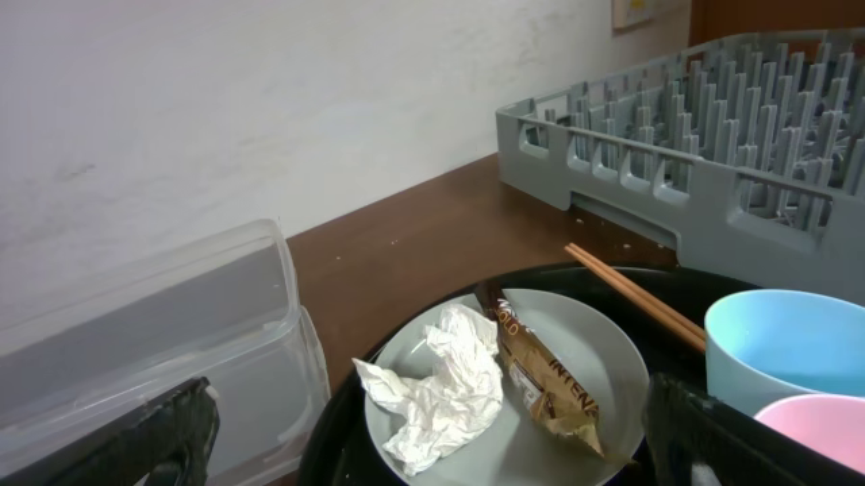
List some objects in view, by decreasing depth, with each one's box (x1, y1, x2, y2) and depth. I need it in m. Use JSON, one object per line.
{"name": "gray dish rack", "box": [496, 28, 865, 305], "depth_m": 0.512}
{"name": "clear plastic container", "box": [0, 221, 330, 486], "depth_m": 0.420}
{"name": "gray plate", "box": [365, 289, 649, 486], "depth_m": 0.317}
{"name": "wooden chopstick", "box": [565, 243, 706, 352], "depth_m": 0.302}
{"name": "black round tray", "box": [297, 263, 754, 486], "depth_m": 0.289}
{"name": "crumpled white tissue", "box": [354, 304, 503, 477], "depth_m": 0.275}
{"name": "brown coffee stick packet", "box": [474, 281, 606, 458], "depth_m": 0.264}
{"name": "blue plastic cup", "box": [706, 290, 865, 416], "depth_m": 0.232}
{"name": "pink plastic cup", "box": [756, 394, 865, 474], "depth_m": 0.171}

